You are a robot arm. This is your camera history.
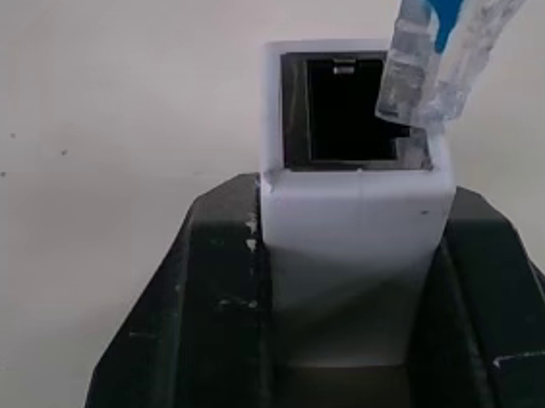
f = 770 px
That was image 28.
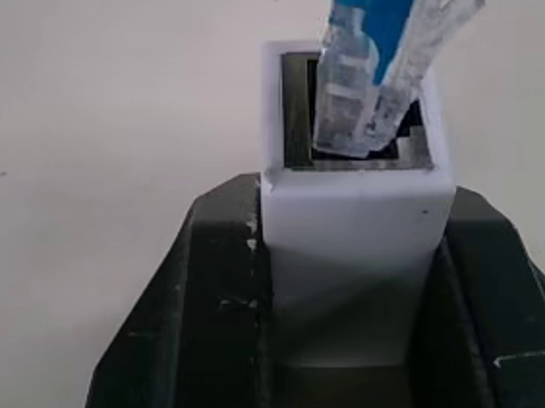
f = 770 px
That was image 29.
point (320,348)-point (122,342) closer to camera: point (122,342)
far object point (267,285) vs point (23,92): point (23,92)
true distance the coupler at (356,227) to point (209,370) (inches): 0.8
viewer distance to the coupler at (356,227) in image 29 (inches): 2.9
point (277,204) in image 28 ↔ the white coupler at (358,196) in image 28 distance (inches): 0.3
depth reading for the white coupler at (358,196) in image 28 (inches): 2.8
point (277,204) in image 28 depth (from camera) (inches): 2.8
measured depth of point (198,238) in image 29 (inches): 3.0
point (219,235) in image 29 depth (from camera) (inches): 3.0
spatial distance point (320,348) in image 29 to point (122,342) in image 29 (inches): 1.1
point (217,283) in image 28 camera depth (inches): 2.7
